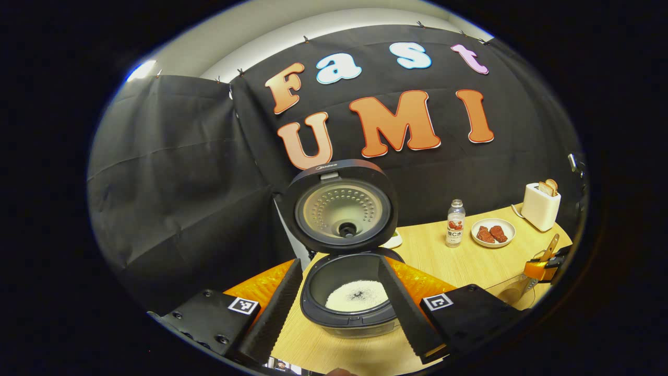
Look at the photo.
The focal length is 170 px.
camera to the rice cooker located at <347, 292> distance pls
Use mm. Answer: around 363 millimetres
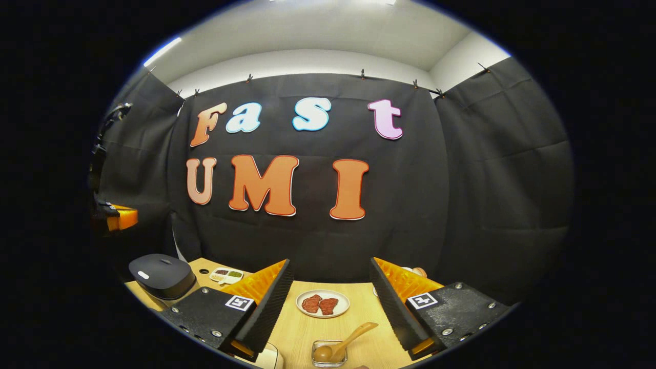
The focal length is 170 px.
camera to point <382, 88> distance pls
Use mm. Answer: around 823 millimetres
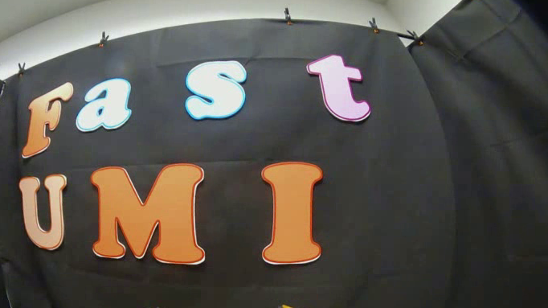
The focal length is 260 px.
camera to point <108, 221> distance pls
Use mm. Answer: around 619 millimetres
